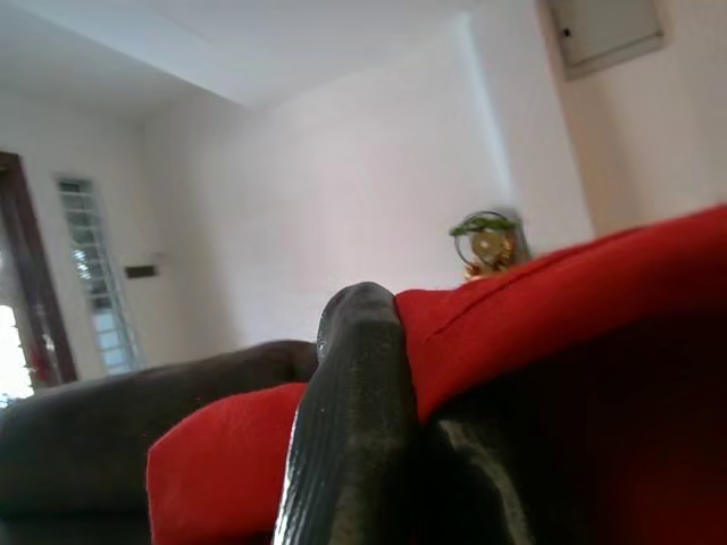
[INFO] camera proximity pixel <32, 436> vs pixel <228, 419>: Pixel <228, 419>.
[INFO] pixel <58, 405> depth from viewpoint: 32.7 inches.
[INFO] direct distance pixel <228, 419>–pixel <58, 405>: 37.0 inches.
